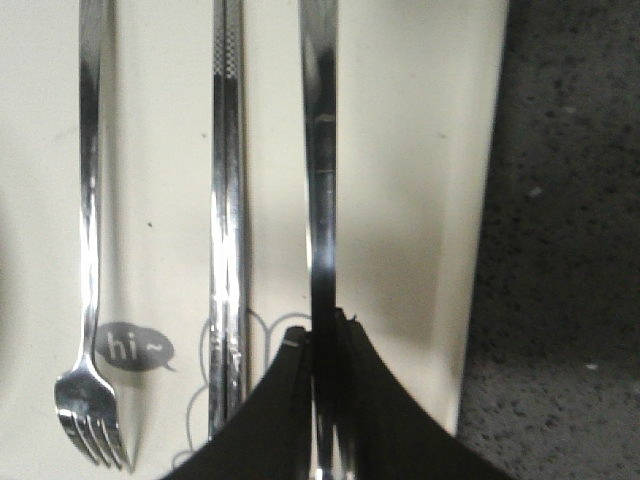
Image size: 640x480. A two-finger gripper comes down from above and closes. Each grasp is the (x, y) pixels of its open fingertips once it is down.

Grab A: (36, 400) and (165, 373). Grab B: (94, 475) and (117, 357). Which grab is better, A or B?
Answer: A

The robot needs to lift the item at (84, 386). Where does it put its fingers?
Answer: [[51, 402], [161, 414]]

